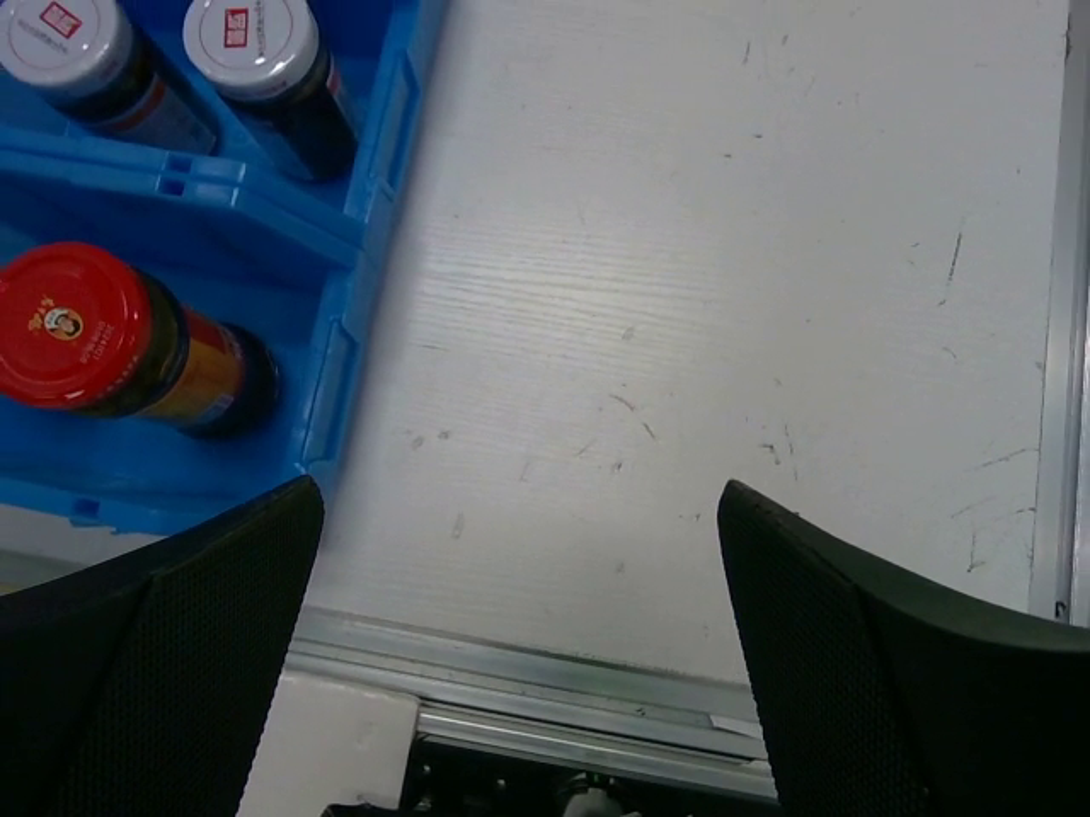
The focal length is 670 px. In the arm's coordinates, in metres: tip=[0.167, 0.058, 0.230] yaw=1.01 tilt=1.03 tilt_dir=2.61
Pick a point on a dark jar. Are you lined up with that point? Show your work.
Dark jar: at (99, 341)
Where the gripper would land if it went straight down: (555, 506)
Offset right in the image ≈ -0.166 m
Offset up in the image ≈ 0.058 m
Image right, in the arm's axes = (cos(yaw), sin(yaw)) = (cos(1.01), sin(1.01)) = (0.532, 0.847)
Image up, in the arm's axes = (-sin(yaw), cos(yaw)) = (-0.847, 0.532)
Move = offset right · image right + offset up · image up = -0.166 · (0.532, 0.847) + 0.058 · (-0.847, 0.532) = (-0.137, -0.110) m
New position = tip + move = (0.167, 0.058) + (-0.137, -0.110) = (0.030, -0.052) m
Length of the move = √((-0.137)² + (-0.110)²) = 0.176 m
Lined up (within 0.02 m)? 0.176 ≥ 0.02, so no
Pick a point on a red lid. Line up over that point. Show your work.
Red lid: at (74, 302)
Where the gripper would land if it went straight down: (555, 506)
Offset right in the image ≈ -0.177 m
Offset up in the image ≈ 0.073 m
Image right, in the arm's axes = (cos(yaw), sin(yaw)) = (cos(1.01), sin(1.01)) = (0.532, 0.847)
Image up, in the arm's axes = (-sin(yaw), cos(yaw)) = (-0.847, 0.532)
Move = offset right · image right + offset up · image up = -0.177 · (0.532, 0.847) + 0.073 · (-0.847, 0.532) = (-0.156, -0.111) m
New position = tip + move = (0.167, 0.058) + (-0.156, -0.111) = (0.011, -0.053) m
Length of the move = √((-0.156)² + (-0.111)²) = 0.191 m
Lined up already (within 0.02 m)? 0.191 ≥ 0.02, so no
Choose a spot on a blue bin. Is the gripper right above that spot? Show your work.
Blue bin: at (278, 256)
Where the gripper would land if it went straight down: (555, 506)
Offset right in the image ≈ -0.137 m
Offset up in the image ≈ 0.122 m
Image right, in the arm's axes = (cos(yaw), sin(yaw)) = (cos(1.01), sin(1.01)) = (0.532, 0.847)
Image up, in the arm's axes = (-sin(yaw), cos(yaw)) = (-0.847, 0.532)
Move = offset right · image right + offset up · image up = -0.137 · (0.532, 0.847) + 0.122 · (-0.847, 0.532) = (-0.176, -0.051) m
New position = tip + move = (0.167, 0.058) + (-0.176, -0.051) = (-0.009, 0.007) m
Length of the move = √((-0.176)² + (-0.051)²) = 0.183 m
Lined up (within 0.02 m)? 0.183 ≥ 0.02, so no
